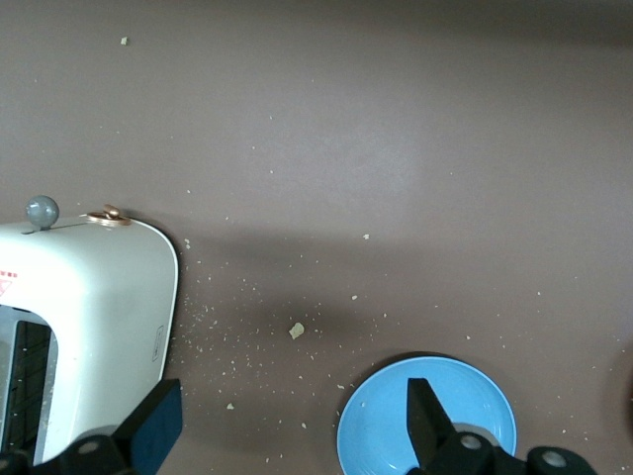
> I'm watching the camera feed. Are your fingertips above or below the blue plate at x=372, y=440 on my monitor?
The fingertips appear above the blue plate at x=372, y=440 in the picture.
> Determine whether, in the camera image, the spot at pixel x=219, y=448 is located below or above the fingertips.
In the camera image, the spot at pixel x=219, y=448 is below the fingertips.
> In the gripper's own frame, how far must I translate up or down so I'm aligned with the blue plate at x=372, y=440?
The up/down move of the end effector in its own frame that lines it up with the blue plate at x=372, y=440 is 0.192 m down.
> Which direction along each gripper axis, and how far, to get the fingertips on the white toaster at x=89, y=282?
Measured from the fingertips in gripper coordinates, the white toaster at x=89, y=282 lies 0.157 m left, 0.023 m up and 0.113 m forward.
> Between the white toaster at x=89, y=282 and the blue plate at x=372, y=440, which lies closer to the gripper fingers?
Considering the white toaster at x=89, y=282 and the blue plate at x=372, y=440, the one nearest the gripper tips turns out to be the white toaster.
